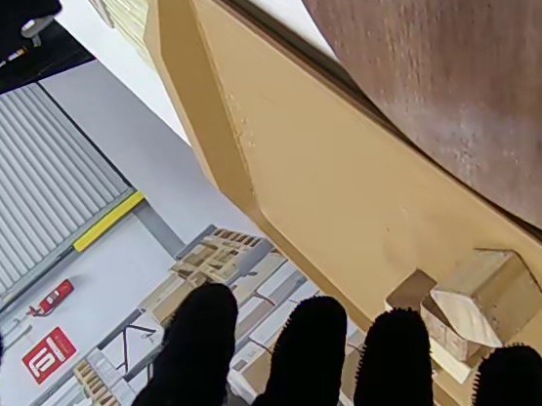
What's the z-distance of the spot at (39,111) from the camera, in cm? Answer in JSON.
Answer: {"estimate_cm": 67.4}
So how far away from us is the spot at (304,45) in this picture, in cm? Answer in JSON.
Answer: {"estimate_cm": 22.5}
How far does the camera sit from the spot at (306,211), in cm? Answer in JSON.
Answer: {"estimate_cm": 34.4}
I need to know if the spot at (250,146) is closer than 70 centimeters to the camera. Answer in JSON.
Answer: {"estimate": true}
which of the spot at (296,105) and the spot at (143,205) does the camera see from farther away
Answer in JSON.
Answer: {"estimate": "spot at (143,205)"}
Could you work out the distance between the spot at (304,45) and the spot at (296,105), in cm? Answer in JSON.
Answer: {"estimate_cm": 4.4}
